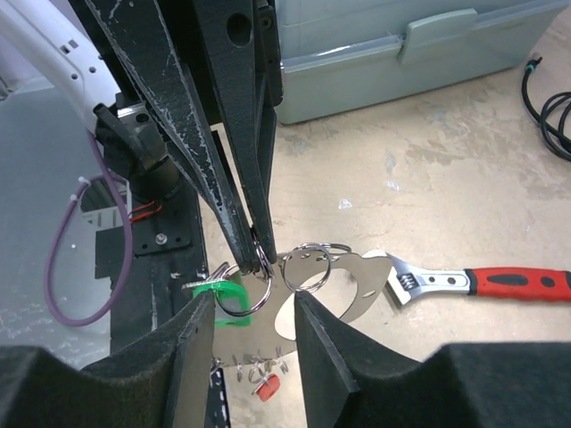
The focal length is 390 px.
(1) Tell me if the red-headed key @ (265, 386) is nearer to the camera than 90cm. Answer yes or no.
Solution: Yes
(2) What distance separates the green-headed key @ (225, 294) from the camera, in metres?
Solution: Maybe 0.159m.
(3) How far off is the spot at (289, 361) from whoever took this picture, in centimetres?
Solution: Around 38.9cm.
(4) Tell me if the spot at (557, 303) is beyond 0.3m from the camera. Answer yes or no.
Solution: Yes
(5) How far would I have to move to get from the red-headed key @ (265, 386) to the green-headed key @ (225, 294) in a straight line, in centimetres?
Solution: Somewhere around 25.6cm.
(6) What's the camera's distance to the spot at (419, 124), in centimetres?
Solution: Somewhere near 56.7cm.
